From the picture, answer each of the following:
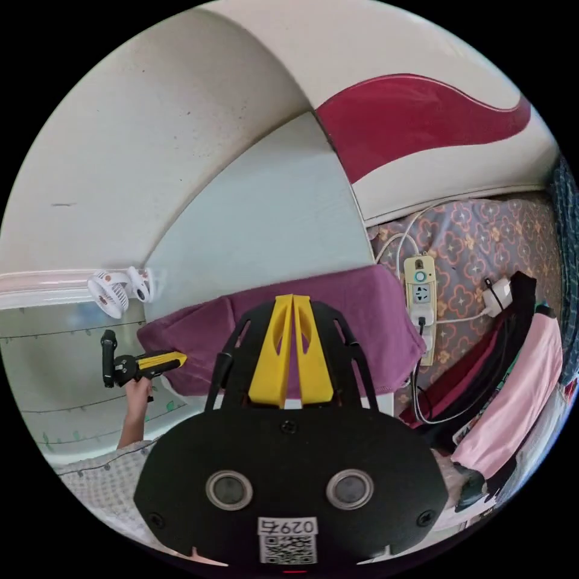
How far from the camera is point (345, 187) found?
17.8 centimetres

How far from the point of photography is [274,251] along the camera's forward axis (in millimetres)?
239

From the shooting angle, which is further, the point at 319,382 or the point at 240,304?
the point at 240,304

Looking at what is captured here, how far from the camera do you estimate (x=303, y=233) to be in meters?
0.213

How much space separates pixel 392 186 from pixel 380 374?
1.080 ft

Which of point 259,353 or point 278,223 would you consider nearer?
point 259,353

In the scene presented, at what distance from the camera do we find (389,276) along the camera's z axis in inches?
6.88

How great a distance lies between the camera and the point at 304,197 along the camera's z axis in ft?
0.680

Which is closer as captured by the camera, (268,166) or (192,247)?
(268,166)

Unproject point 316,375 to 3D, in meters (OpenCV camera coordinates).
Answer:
(0.011, 0.035, 0.067)

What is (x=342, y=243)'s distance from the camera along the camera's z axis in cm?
18.9

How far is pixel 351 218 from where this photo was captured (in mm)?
180

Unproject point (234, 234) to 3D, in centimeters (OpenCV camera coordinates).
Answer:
(-10.0, -10.7, 28.0)

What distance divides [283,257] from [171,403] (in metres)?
1.075

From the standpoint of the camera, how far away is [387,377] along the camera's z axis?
166 mm

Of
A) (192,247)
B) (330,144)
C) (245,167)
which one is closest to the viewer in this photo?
(330,144)

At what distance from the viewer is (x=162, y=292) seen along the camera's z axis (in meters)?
0.493

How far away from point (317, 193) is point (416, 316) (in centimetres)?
29.7

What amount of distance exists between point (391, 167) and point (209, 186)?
1.230ft

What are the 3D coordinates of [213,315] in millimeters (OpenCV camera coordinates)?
(-154, 43, 315)

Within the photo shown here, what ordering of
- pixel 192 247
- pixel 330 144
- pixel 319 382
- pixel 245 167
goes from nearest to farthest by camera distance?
pixel 319 382 < pixel 330 144 < pixel 245 167 < pixel 192 247

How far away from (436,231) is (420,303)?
0.567 ft

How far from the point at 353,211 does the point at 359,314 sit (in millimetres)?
121
